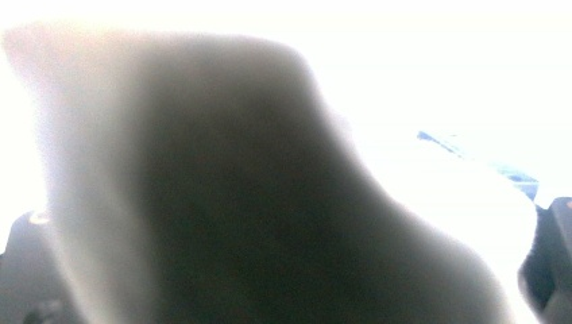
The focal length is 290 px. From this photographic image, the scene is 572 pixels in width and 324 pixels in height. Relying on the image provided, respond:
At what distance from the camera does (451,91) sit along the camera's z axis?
0.763 feet
